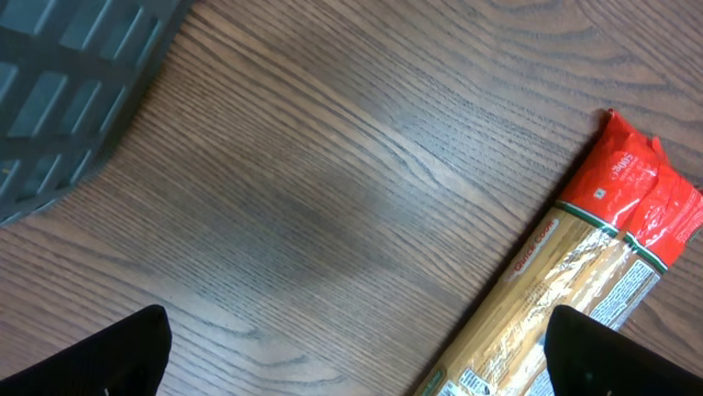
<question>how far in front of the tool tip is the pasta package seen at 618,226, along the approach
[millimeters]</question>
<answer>Roughly 118 mm</answer>
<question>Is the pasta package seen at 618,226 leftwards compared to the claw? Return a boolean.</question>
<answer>False</answer>
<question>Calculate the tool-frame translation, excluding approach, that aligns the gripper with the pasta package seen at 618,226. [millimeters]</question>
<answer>164 mm right; 38 mm down</answer>
